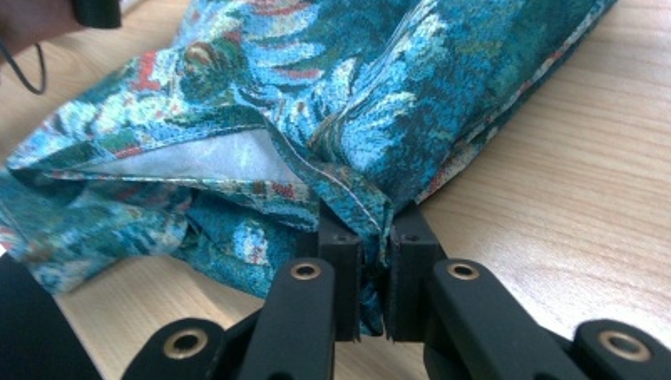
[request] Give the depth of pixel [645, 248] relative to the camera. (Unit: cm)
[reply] Looks like 9.9 cm.
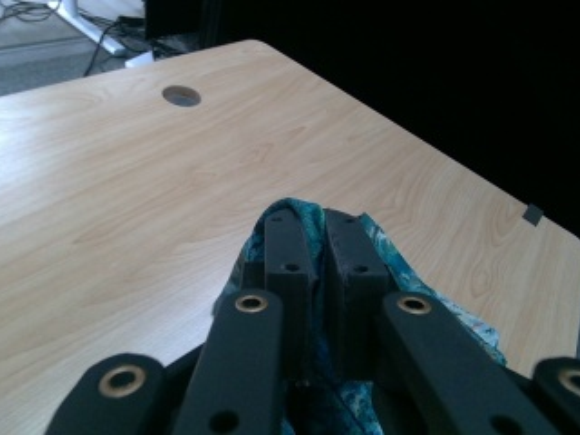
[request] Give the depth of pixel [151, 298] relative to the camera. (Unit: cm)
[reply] Looks like 29.3 cm.
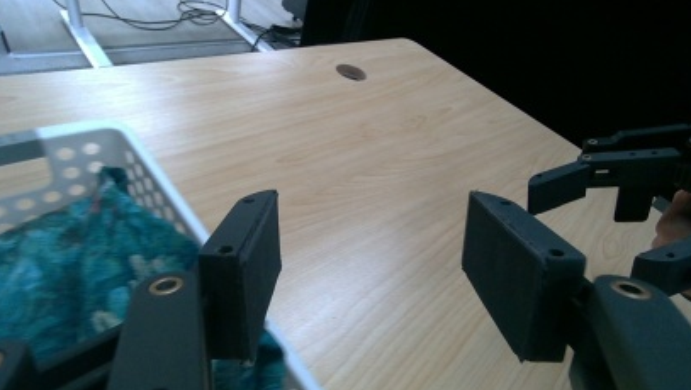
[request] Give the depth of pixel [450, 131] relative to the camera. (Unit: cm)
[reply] Looks like 51.5 cm.
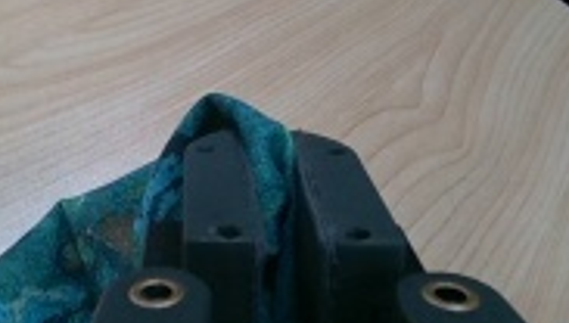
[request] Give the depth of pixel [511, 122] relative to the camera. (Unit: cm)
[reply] Looks like 32.8 cm.
